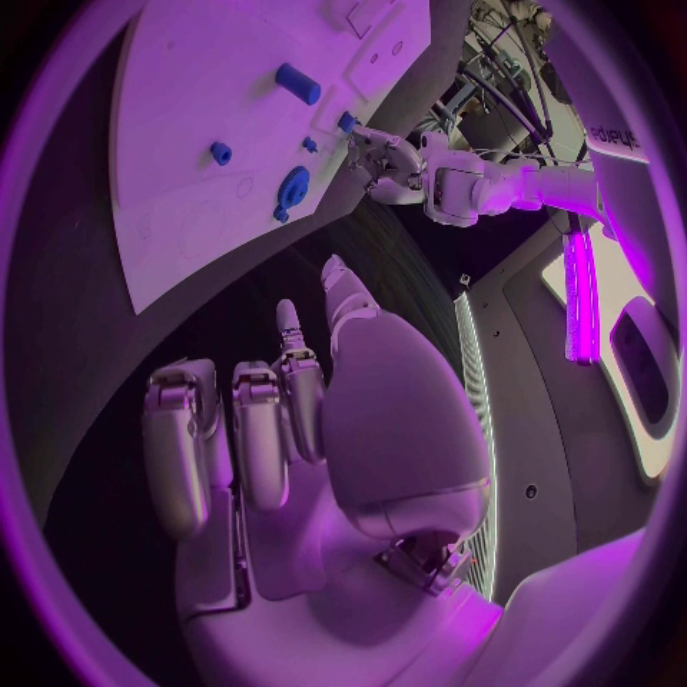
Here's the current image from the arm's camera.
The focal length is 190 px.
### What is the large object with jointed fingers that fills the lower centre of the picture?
It is a robotic hand.

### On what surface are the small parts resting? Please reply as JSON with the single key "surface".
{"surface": "pale flat board"}

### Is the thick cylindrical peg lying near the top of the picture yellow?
No, the cylindrical peg is blue.

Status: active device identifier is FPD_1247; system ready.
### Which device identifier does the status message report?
FPD_1247

### How far into the scene is the surface at 231,182, counting from the camera (cm)?
Approx. 15.9 cm

